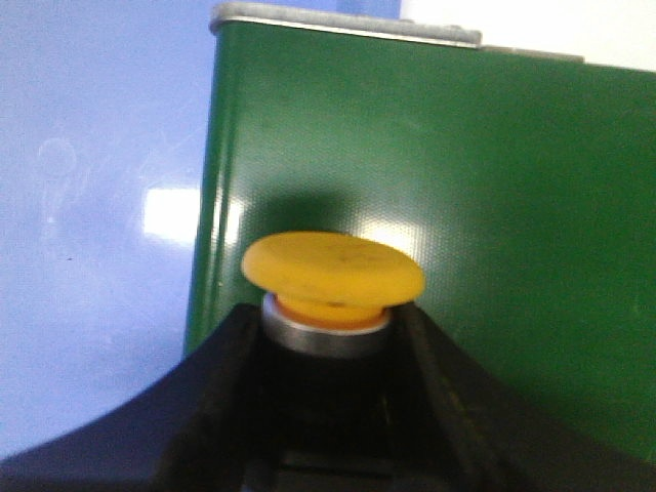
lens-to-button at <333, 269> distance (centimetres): 11.0
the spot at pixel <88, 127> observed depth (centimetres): 21.5
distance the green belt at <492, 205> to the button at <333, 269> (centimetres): 6.4
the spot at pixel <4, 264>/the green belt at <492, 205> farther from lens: spot at pixel <4, 264>
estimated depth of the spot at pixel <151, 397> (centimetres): 7.7
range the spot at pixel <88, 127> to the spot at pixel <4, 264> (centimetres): 6.8
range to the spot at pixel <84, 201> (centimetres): 21.4
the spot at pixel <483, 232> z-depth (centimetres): 15.0
